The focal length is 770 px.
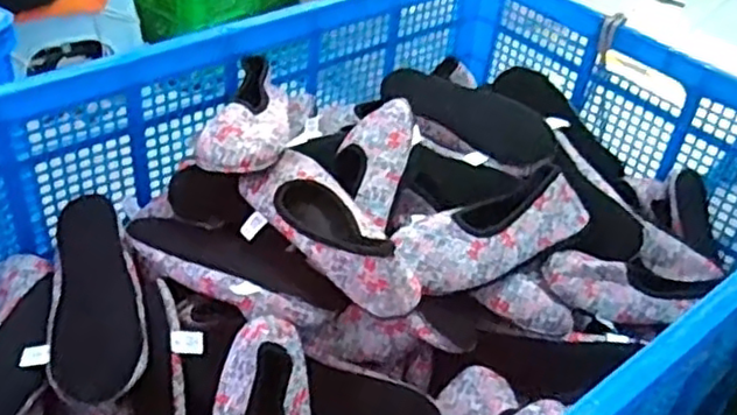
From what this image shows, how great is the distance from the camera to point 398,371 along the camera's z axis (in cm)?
84.5

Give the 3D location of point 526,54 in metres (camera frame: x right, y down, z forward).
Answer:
(0.268, -0.260, 1.296)

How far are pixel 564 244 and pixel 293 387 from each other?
0.38 m

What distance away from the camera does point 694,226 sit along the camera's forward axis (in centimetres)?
107.0

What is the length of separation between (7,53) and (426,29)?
2.025 feet

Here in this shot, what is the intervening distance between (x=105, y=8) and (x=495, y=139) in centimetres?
99.6

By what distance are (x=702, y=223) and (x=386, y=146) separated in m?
0.48

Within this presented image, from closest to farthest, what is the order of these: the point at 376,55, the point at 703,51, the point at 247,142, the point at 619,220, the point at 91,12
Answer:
the point at 247,142 → the point at 619,220 → the point at 376,55 → the point at 91,12 → the point at 703,51

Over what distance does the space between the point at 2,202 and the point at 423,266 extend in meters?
0.48

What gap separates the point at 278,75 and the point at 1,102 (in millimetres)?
368

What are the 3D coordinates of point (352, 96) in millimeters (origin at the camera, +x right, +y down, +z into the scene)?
(-24, -172, 1181)

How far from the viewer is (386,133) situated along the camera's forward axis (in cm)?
90.9

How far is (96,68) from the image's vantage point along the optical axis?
89.5 cm

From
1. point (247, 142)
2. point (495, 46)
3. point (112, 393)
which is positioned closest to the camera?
point (112, 393)

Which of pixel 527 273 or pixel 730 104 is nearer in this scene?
pixel 527 273

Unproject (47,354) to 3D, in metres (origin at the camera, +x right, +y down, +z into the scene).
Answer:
(-0.326, 0.150, 0.777)

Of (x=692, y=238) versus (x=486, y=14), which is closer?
(x=692, y=238)

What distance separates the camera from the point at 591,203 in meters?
0.93

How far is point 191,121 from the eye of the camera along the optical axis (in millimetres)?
1000

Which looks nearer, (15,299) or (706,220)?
(15,299)

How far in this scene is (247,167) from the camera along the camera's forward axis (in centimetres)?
80.4

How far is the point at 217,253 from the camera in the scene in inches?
34.15

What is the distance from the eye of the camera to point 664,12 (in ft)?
8.12
